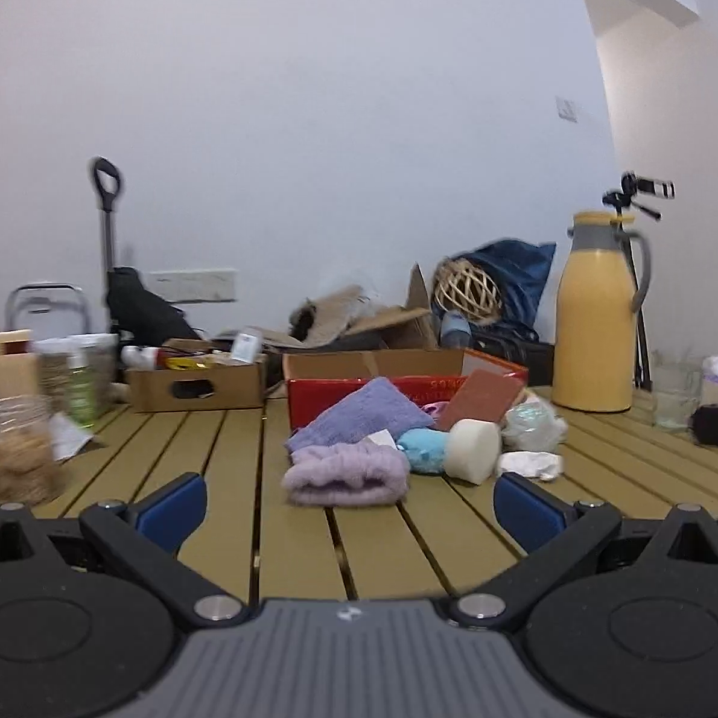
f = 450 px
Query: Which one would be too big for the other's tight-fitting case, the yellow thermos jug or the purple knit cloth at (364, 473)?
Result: the yellow thermos jug
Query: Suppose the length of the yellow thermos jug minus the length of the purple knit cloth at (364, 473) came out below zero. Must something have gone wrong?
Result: yes
